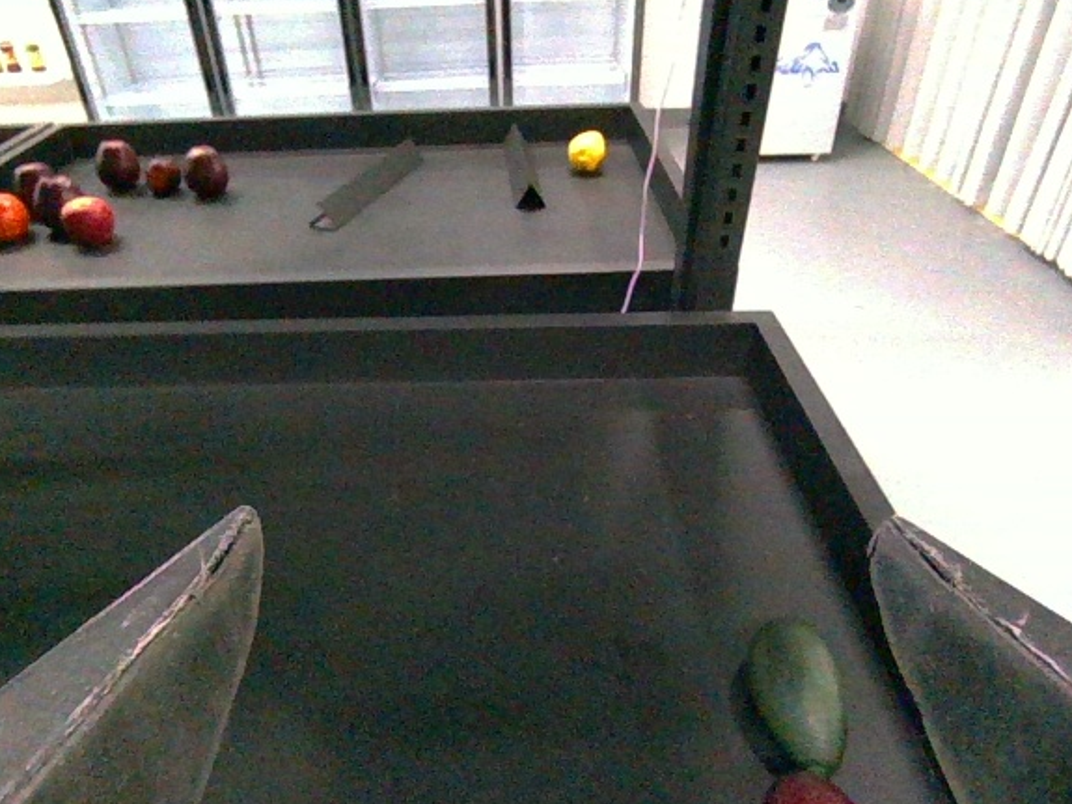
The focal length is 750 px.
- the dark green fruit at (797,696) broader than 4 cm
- Yes.
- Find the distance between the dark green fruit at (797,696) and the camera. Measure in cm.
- It's about 45.7 cm away.
